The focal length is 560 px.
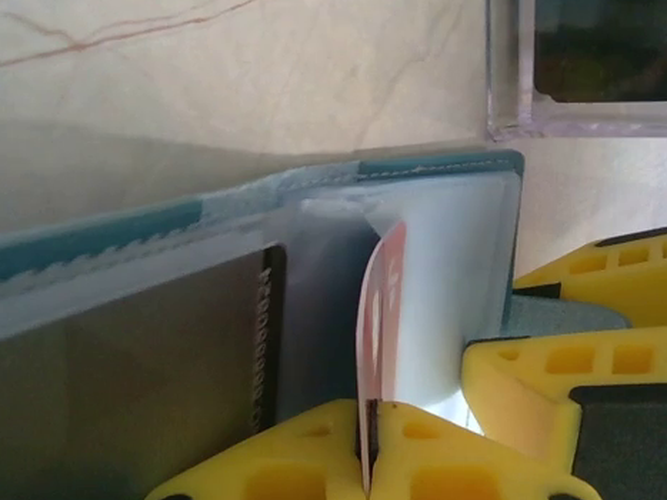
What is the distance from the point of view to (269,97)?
88 millimetres

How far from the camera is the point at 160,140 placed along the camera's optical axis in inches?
3.02

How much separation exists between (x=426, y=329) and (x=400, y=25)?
0.210 feet

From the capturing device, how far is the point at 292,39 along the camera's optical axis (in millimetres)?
88

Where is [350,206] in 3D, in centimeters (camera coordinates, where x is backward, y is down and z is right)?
(-10.0, -0.8, 0.3)

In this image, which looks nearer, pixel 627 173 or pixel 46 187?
pixel 46 187

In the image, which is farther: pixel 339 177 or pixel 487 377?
pixel 487 377

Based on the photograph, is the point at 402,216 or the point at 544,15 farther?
the point at 544,15

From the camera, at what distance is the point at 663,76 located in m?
0.124

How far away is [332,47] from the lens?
9.4cm

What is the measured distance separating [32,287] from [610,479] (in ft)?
0.331

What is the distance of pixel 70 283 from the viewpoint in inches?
2.84

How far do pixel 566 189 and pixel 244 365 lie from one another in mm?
133

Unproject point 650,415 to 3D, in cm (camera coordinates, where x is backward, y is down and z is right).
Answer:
(-9.4, 2.8, 5.5)

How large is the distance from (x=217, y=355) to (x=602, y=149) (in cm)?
16.6

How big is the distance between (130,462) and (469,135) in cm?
9.7

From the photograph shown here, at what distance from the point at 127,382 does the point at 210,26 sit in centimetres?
5.0

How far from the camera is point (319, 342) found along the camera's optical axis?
104mm

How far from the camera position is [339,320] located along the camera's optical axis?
107 mm

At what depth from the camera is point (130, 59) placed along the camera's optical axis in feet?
0.233

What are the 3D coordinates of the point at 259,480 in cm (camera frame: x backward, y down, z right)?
(-7.1, 2.9, -0.9)

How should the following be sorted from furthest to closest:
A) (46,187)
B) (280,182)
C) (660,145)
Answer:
(660,145) → (280,182) → (46,187)

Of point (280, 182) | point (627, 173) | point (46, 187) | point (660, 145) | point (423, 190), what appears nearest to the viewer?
point (46, 187)
